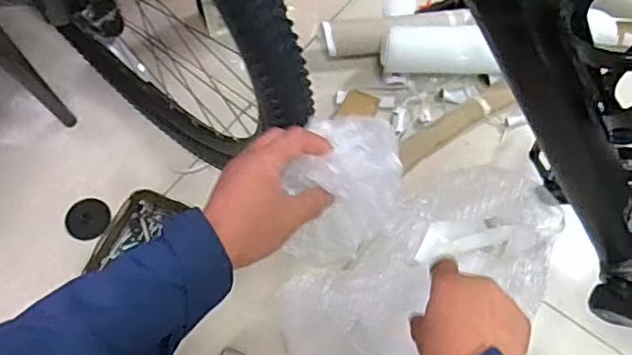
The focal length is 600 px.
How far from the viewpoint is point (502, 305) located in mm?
483

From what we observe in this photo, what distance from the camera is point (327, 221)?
1.735 ft

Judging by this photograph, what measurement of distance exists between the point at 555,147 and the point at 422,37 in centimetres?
50.1

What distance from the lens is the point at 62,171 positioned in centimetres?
93.7

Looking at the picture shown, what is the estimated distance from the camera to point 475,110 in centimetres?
94.4

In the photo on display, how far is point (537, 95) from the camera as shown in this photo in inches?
16.29

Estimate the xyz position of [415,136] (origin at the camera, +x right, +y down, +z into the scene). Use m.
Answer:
(0.158, -0.065, 0.950)

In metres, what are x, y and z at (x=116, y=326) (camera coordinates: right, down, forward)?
(-0.125, 0.093, 0.374)

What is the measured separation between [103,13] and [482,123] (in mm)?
592

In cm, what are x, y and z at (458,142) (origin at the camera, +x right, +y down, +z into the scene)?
(22.6, -5.5, 94.4)

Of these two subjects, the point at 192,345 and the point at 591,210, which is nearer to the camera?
the point at 591,210

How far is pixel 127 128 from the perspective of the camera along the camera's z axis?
96.2cm

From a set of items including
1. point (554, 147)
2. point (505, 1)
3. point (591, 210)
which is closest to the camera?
point (505, 1)

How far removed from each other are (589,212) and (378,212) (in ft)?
0.579

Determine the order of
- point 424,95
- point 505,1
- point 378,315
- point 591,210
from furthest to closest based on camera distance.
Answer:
point 424,95
point 378,315
point 591,210
point 505,1

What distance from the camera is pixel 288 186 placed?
526 mm

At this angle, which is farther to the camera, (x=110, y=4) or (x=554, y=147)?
(x=110, y=4)

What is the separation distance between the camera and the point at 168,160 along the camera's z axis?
94.5 centimetres

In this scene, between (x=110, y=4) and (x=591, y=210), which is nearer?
(x=591, y=210)

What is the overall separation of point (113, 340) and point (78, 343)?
0.87 inches

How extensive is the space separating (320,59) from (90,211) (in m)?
0.447

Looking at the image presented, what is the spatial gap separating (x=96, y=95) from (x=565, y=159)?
2.526 ft

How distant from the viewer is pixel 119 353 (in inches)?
14.81
